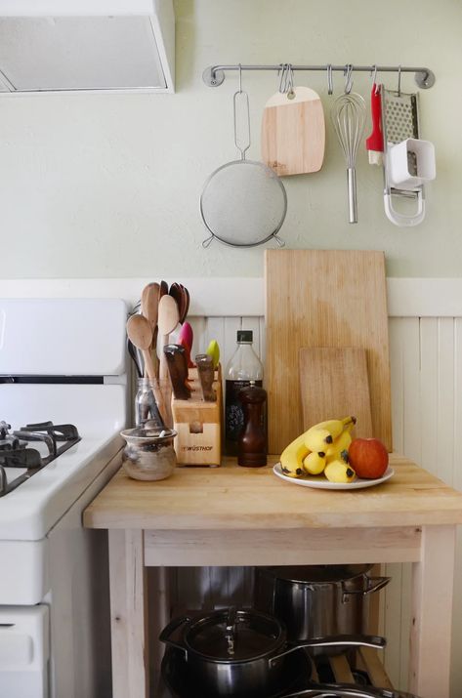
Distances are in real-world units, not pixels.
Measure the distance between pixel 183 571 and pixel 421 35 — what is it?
1541 mm

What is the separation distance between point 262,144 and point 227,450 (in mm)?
778

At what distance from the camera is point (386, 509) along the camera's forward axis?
983 millimetres

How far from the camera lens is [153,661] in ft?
4.67

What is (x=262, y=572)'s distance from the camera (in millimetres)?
1285

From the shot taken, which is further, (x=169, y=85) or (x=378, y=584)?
(x=169, y=85)

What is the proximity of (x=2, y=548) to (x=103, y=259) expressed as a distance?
867mm

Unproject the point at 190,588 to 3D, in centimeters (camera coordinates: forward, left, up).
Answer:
(149, 11, -63)

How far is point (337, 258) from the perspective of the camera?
1.45m

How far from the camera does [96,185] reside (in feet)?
4.84

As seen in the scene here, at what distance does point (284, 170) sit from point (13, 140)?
71cm

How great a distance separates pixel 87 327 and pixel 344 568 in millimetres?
834

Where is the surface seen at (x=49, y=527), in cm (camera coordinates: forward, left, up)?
(81, 26, -26)

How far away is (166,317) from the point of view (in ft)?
4.27

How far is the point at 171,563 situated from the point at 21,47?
44.7 inches

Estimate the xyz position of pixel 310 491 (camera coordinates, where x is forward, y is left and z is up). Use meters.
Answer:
(1.08, -0.15, -0.27)

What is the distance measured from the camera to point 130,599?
990 mm

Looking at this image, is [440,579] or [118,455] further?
[118,455]

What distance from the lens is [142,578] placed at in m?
0.99

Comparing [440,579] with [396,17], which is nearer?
[440,579]

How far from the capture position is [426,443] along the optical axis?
59.2 inches
